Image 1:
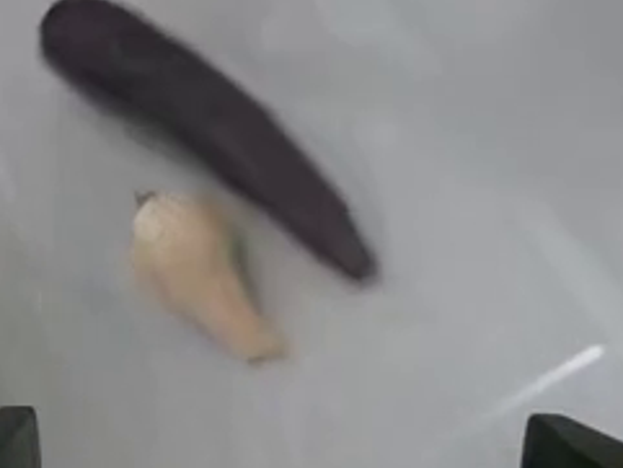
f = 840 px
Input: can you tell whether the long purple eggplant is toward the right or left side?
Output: Left
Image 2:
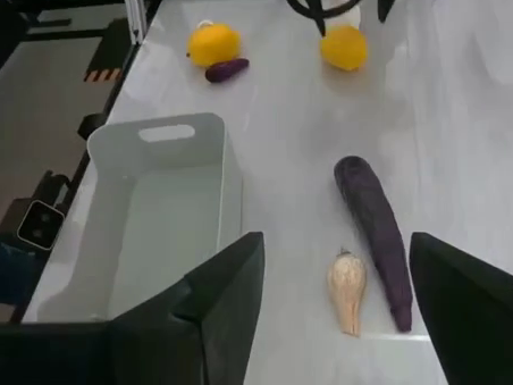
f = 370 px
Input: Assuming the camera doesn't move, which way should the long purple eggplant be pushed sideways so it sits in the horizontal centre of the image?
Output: Left
